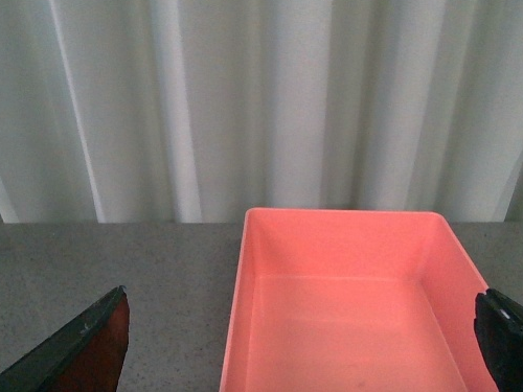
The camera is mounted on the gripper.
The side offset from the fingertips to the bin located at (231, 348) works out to 0.032 metres to the left.
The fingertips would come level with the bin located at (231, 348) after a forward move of 0.156 metres.
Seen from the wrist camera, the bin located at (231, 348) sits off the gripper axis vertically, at 0.196 metres down.
